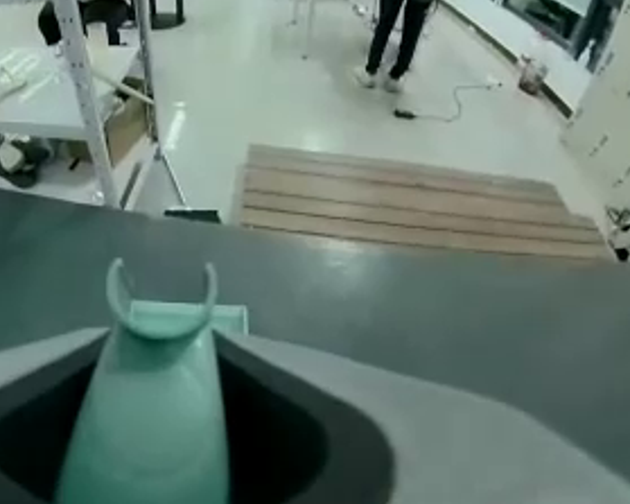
Q: Tell me the distance from the viewpoint to the spot at (436, 299).
A) 112.3 cm
B) 62.2 cm
A: A
Q: Tell me the distance from the viewpoint to the spot at (434, 102).
A) 60.0 cm
B) 123.3 cm
C) 253.4 cm
A: C
Q: Tell me the distance from the viewpoint to the spot at (46, 127).
A) 38.2 cm
B) 20.1 cm
C) 72.6 cm
D) 138.1 cm
A: C
Q: Tell me the distance from the viewpoint to the spot at (321, 331).
A) 31.9 cm
B) 55.6 cm
C) 96.9 cm
D) 18.3 cm
A: C
Q: Tell me the distance from the viewpoint to the spot at (238, 249).
A) 221.7 cm
B) 103.1 cm
C) 1025.3 cm
D) 476.8 cm
A: B
Q: Tell me the distance from the viewpoint to the spot at (452, 109).
A) 252.0 cm
B) 149.2 cm
A: A
